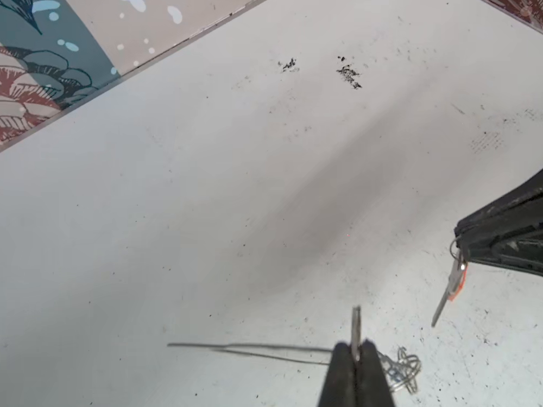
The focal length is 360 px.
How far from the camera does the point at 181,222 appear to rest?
45.0 centimetres

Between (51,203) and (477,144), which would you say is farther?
(51,203)

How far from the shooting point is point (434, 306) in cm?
35.7

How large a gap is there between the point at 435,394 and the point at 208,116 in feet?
1.307

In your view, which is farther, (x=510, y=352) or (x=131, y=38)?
(x=131, y=38)

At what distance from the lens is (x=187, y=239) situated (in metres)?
0.441

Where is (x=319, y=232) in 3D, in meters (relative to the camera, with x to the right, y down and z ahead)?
(0.056, 0.029, 0.413)

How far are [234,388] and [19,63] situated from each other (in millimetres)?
453

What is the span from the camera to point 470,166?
410 mm

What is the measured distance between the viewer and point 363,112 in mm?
474

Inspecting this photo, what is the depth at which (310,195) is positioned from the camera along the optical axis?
43.5 centimetres

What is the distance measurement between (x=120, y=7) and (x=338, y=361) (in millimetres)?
580

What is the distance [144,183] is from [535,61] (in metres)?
0.564

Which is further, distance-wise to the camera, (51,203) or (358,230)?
(51,203)

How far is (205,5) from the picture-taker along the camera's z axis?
600 mm

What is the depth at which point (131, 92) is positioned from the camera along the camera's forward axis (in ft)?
1.819

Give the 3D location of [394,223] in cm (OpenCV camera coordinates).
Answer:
(13.9, 2.1, 40.0)
